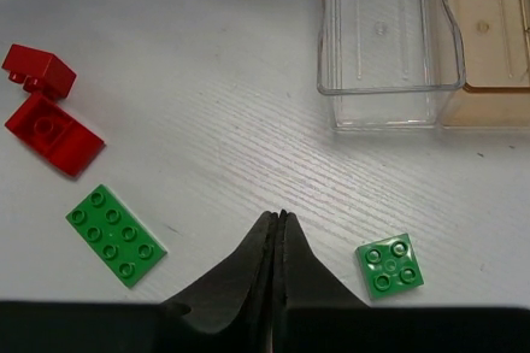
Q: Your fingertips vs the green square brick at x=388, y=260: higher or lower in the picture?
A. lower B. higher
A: B. higher
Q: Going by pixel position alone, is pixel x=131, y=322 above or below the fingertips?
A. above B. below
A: B. below
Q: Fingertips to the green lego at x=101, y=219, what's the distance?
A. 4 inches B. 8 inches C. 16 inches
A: B. 8 inches
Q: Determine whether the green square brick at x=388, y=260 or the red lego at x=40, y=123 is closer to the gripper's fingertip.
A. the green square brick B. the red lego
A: A. the green square brick
